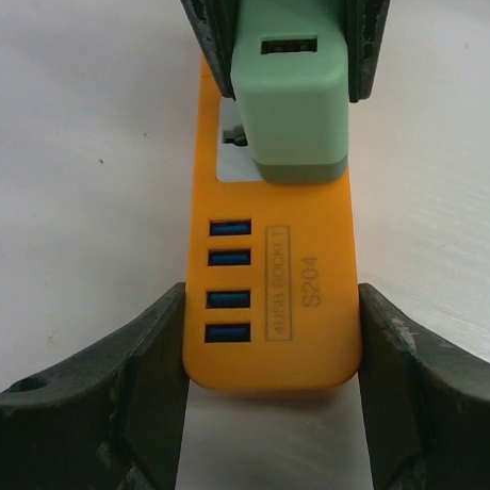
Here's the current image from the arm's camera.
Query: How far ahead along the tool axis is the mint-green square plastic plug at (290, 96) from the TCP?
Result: 7 millimeters.
